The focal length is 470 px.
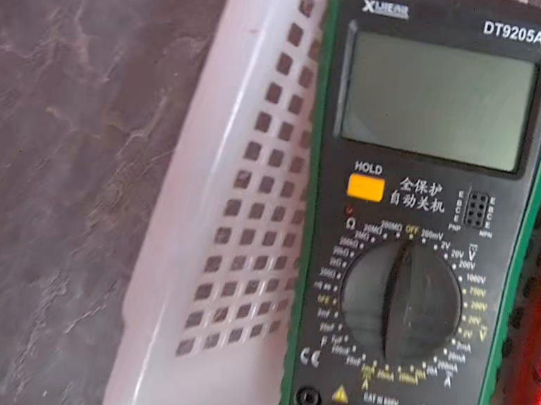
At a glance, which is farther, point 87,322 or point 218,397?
point 87,322

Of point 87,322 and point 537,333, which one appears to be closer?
point 537,333

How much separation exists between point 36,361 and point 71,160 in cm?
11.5

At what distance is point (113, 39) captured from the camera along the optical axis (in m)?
0.310

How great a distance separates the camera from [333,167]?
0.552ft

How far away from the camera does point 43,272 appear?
1.076ft

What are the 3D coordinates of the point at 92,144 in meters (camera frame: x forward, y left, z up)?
(0.315, 0.097, 0.031)

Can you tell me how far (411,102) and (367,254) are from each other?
5.3 cm

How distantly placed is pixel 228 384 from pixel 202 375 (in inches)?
0.66

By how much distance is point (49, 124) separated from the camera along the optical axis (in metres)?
0.326

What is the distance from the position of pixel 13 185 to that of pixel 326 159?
9.29 inches

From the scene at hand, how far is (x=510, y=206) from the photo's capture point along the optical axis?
149 millimetres

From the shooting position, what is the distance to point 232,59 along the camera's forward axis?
16.4cm

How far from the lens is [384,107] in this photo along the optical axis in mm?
161

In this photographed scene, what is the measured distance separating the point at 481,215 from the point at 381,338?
5.6cm

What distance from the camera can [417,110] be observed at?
15.8 cm

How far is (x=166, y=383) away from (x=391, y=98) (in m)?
0.126

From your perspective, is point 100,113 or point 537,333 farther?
point 100,113

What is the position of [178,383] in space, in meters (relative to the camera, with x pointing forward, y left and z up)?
(0.192, 0.031, -0.064)

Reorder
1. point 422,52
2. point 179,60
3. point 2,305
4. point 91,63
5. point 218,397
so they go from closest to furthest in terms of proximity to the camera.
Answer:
point 422,52 < point 218,397 < point 179,60 < point 91,63 < point 2,305

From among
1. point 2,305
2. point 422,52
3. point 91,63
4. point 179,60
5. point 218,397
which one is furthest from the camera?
point 2,305

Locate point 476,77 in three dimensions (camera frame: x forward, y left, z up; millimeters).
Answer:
(150, -69, 40)

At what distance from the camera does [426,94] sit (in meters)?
0.156
